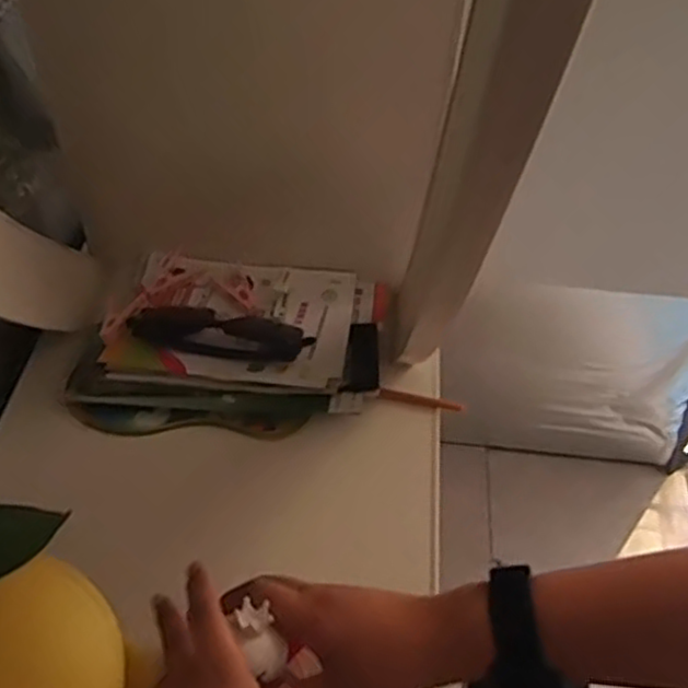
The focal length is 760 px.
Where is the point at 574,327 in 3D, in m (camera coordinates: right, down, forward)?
(0.391, -0.028, 1.293)

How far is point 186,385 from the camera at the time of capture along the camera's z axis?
0.59 meters

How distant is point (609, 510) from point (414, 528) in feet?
3.33

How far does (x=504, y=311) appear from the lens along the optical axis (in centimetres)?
131.0

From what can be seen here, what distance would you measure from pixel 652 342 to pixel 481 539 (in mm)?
447

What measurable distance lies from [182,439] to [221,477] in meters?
0.05

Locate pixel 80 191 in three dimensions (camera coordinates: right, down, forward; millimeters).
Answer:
(-220, -127, 637)

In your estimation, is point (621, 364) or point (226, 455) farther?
point (621, 364)

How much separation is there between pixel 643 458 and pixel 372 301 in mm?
971

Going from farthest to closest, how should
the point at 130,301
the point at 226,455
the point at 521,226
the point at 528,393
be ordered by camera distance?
the point at 528,393, the point at 521,226, the point at 130,301, the point at 226,455

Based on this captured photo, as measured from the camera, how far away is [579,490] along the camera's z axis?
1.43 m

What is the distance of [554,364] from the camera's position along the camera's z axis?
4.419 ft

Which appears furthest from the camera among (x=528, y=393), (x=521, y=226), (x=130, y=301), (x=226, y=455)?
(x=528, y=393)

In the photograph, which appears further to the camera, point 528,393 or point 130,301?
point 528,393

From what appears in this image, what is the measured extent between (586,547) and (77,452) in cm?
107.5

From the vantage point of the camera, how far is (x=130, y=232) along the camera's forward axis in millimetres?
675

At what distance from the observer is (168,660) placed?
39.3 centimetres

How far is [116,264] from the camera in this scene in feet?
2.22

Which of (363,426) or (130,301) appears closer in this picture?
(363,426)

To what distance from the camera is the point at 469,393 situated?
141.6cm

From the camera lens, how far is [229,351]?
59.9 centimetres

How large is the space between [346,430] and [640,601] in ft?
0.80

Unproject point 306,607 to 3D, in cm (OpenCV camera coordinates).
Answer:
(-2.0, 14.1, 40.9)
